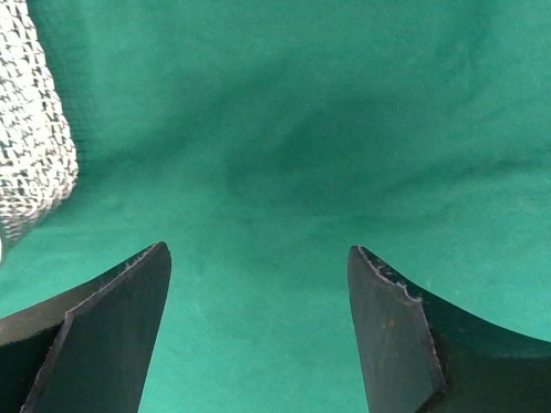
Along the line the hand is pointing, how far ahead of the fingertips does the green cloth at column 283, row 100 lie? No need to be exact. 64 mm
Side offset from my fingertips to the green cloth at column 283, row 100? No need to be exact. Right by 9 mm
